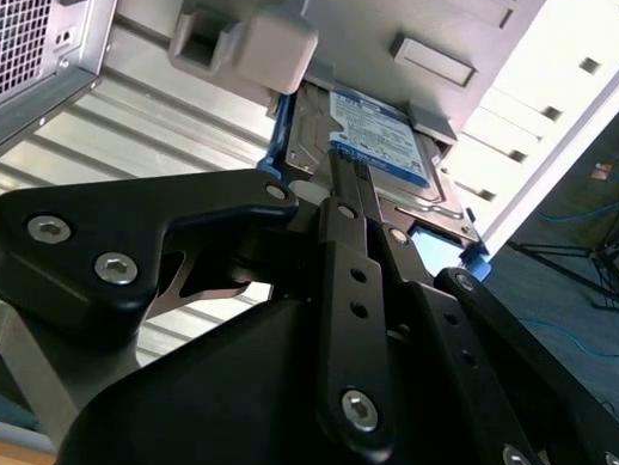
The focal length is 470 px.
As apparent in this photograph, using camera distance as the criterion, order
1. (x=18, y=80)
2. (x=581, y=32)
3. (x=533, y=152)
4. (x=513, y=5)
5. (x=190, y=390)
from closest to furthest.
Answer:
(x=190, y=390)
(x=18, y=80)
(x=513, y=5)
(x=581, y=32)
(x=533, y=152)

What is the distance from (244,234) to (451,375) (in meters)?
0.055

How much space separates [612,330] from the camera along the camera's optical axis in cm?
159.1

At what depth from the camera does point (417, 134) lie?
30.9 centimetres

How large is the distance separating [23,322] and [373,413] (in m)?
0.054

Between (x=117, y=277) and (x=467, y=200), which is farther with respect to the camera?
(x=467, y=200)

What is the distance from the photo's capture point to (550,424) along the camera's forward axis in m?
0.090

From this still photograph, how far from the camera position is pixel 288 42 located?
0.186 metres

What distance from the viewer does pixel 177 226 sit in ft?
0.301

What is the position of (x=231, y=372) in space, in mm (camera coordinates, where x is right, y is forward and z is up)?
(-12, 71, -21)

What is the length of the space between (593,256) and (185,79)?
1.301 m

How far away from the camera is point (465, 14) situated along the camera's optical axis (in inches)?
11.88

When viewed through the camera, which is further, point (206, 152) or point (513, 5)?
point (206, 152)

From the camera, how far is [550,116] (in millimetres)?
350

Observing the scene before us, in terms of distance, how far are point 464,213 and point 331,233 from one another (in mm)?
151

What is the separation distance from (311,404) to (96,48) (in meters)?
0.331

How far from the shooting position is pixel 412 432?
0.245 ft

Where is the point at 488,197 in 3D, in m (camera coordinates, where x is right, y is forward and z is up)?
(0.149, 0.392, 0.029)

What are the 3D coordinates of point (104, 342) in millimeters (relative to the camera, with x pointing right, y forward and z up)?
(-32, 73, -17)

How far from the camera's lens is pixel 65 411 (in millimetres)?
66

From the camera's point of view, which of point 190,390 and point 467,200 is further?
point 467,200

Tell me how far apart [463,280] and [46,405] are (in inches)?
3.70

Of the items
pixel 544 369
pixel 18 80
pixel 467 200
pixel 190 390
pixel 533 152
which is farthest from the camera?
pixel 467 200
